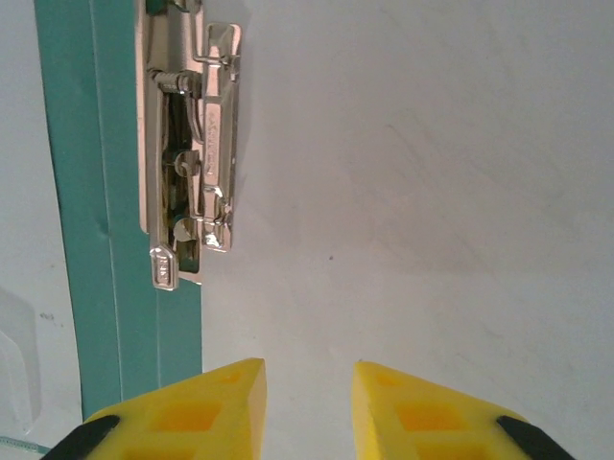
the spot at (x=461, y=241) z distance from camera (centimetres): 11.7
depth reading for the spot at (x=390, y=282) (centimetres): 12.5
camera depth of the spot at (x=366, y=195) (centimetres): 11.8
sensor-to-spot at (x=65, y=372) distance (centimetres): 16.5
distance the spot at (x=65, y=372) to the spot at (x=461, y=241) (centimetres): 17.2
the spot at (x=390, y=282) / the spot at (x=366, y=195) distance (centimetres): 3.0
depth of the spot at (x=182, y=382) (centimetres): 7.7
